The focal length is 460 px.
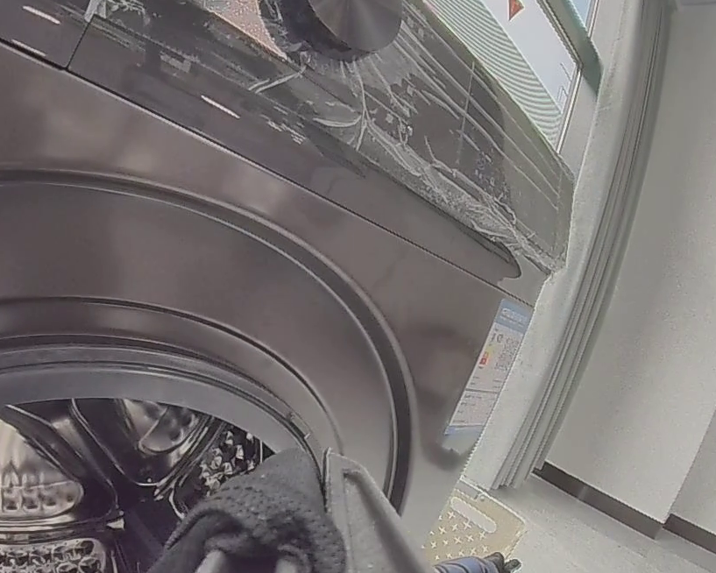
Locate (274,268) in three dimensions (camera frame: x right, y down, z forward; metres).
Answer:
(-0.037, -0.008, 0.200)

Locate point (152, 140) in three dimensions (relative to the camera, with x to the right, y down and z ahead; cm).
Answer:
(-7.1, -5.0, 14.1)

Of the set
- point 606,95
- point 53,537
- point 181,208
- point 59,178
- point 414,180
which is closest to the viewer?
point 59,178

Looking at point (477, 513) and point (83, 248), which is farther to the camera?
point (477, 513)

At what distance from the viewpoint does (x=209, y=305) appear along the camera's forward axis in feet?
0.620

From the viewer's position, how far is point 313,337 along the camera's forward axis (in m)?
0.231

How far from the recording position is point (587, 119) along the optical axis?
192.2 cm

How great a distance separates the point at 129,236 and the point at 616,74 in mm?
2285

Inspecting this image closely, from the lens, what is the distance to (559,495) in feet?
6.993

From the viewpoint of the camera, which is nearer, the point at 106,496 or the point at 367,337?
the point at 367,337

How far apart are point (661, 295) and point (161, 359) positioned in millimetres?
2484

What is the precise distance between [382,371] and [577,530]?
2.026m

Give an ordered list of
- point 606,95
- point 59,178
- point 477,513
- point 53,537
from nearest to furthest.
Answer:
point 59,178
point 53,537
point 477,513
point 606,95

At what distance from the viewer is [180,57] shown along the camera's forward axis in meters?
0.134

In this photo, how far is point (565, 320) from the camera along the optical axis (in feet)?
6.013

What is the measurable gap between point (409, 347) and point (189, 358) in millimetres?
134

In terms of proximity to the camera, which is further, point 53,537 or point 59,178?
point 53,537

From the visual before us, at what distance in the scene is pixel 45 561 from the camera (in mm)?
414

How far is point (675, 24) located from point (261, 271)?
315.2 centimetres

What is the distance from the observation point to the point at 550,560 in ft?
4.704

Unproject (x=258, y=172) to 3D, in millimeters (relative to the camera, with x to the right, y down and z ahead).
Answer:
(-39, -45, 171)

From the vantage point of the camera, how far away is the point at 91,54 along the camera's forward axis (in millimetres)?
117

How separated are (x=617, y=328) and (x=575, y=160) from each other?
88.9 centimetres
